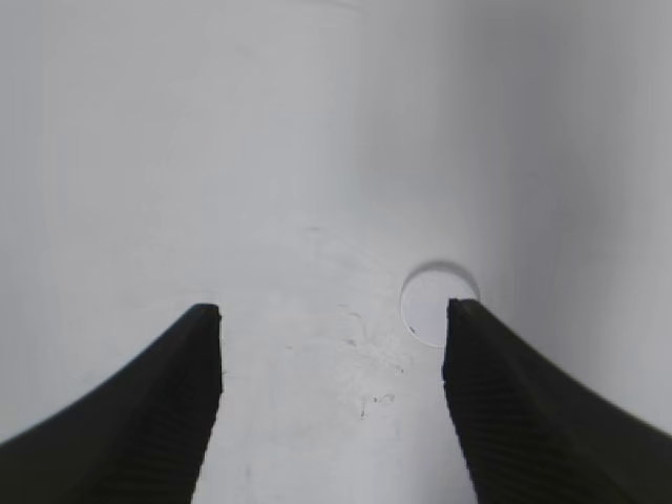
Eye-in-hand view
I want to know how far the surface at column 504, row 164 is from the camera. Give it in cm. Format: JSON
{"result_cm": 24.4}
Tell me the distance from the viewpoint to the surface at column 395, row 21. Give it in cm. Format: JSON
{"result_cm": 24.8}
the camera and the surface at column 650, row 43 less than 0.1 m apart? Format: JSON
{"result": false}
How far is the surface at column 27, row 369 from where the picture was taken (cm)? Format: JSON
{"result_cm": 31.2}
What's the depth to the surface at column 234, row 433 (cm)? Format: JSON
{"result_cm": 28.6}
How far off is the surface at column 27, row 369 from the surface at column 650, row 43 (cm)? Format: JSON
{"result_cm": 37.2}
